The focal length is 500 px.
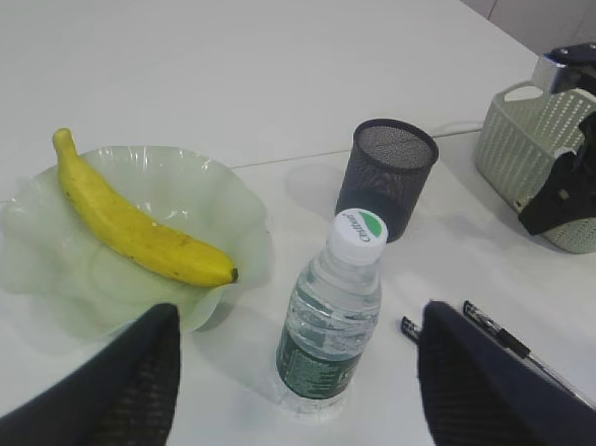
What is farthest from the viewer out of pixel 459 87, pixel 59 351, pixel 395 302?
pixel 459 87

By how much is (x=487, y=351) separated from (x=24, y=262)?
0.389 meters

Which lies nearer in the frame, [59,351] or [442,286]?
[59,351]

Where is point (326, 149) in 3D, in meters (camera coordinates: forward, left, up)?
(0.630, -0.036, 0.093)

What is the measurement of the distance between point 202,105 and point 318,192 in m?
0.210

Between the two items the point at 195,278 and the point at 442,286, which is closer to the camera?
the point at 195,278

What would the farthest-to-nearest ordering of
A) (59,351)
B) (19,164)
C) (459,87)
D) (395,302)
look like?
(459,87), (19,164), (395,302), (59,351)

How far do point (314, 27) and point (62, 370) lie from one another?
0.706 m

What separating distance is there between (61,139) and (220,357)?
225mm

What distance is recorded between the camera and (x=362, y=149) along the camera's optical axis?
0.505m

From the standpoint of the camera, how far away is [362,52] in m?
0.839

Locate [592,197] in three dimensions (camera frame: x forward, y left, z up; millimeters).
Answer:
(414, -240, 21)

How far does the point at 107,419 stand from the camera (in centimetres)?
7.8

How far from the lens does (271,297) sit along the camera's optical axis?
45.6 cm

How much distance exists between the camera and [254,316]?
0.438 metres

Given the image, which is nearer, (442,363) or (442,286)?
(442,363)

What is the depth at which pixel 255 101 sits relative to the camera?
2.236 feet

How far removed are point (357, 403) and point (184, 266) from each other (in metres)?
0.177

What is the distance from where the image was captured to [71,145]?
42.8 centimetres

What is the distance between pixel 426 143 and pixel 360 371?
0.229 m

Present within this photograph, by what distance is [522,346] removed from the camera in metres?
0.454

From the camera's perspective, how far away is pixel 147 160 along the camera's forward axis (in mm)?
492

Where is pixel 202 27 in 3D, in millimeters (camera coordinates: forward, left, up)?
(812, 157, 321)
